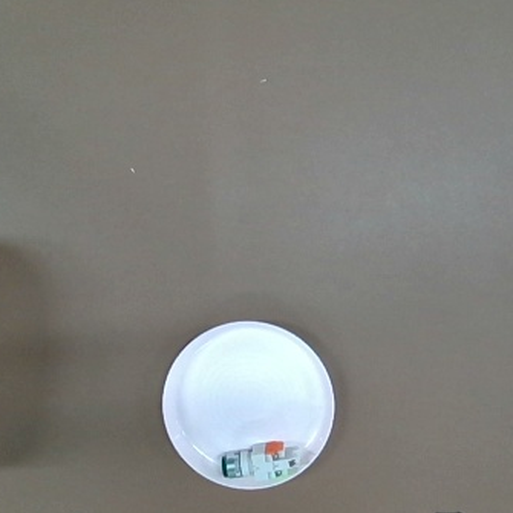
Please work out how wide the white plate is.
Around 0.183 m across.
